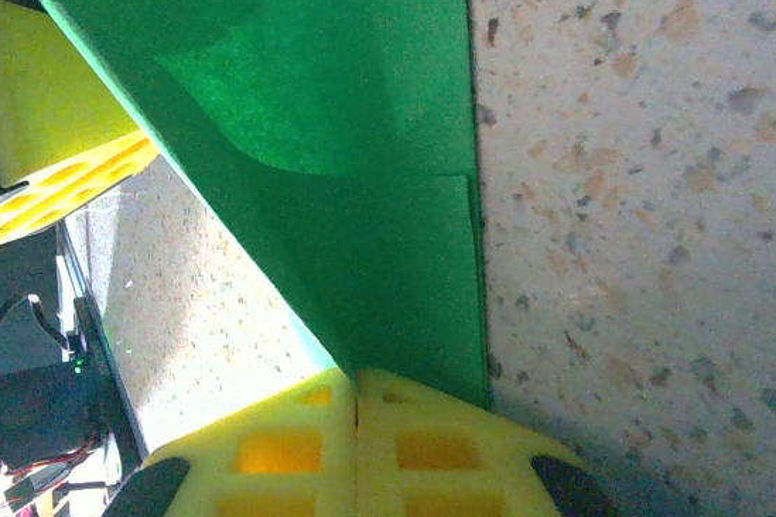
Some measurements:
> how much do i slide the jaws over and up or down so they're lined up on the sheet at [321, 61]
Give it in millimeters.
6 left, 50 up
> Along the approach vector, what's the offset from the TCP to the sheet at [321, 61] in millimeters?
28
